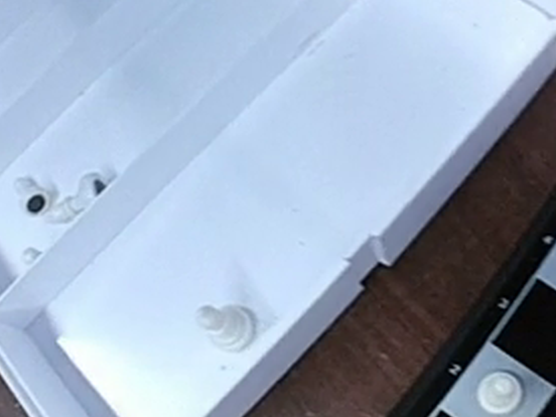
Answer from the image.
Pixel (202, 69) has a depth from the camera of 34.2 cm.
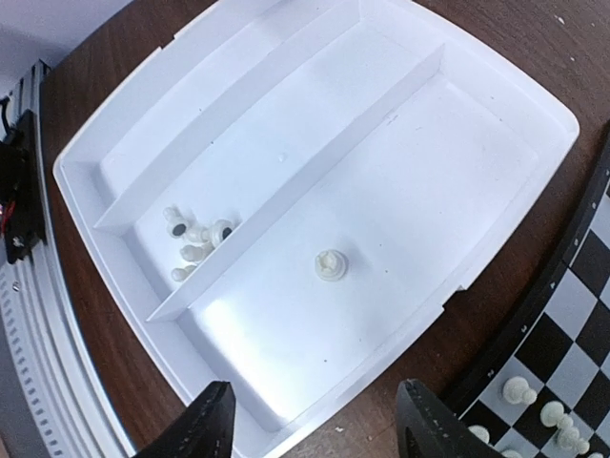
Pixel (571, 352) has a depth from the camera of 13.9 cm.
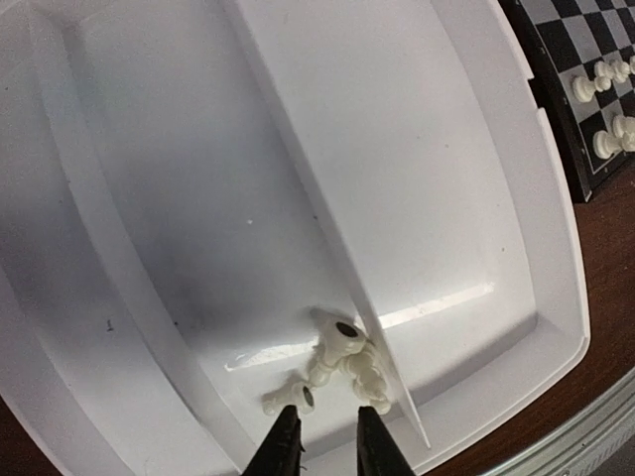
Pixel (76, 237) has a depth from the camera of 12.2 cm.
